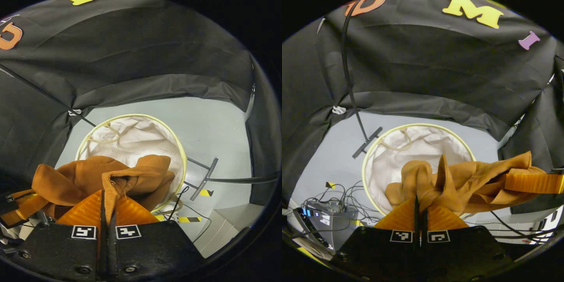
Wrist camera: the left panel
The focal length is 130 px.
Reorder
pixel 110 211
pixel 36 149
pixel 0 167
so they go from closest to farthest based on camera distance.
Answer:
pixel 110 211 < pixel 0 167 < pixel 36 149

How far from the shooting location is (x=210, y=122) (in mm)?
716

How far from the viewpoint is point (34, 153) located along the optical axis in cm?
94.8

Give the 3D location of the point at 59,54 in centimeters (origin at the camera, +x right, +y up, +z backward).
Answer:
(-43.2, 62.0, -46.3)

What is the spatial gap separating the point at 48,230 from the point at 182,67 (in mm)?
898

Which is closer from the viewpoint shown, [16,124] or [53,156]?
[16,124]

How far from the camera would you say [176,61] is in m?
0.60

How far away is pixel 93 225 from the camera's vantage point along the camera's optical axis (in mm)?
71

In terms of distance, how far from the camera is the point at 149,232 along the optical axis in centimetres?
6.4

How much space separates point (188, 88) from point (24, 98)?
1.28m

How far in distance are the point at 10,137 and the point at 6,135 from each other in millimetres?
48

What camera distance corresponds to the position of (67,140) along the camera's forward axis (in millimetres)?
1257

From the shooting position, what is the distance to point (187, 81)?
0.72 m

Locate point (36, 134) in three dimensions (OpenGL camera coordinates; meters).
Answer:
(-1.004, 0.083, -0.919)

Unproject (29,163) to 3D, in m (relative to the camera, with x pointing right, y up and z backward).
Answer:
(-1.141, -0.277, -0.910)

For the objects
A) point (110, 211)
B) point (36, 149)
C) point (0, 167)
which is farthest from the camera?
point (36, 149)

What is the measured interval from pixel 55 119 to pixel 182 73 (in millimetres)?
1309

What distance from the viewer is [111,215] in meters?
0.09

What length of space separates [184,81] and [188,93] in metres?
0.11

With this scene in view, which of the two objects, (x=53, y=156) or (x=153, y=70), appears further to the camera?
(x=53, y=156)

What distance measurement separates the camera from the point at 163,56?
0.57 meters

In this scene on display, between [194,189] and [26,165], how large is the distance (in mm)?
1522

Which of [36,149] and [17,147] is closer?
[17,147]
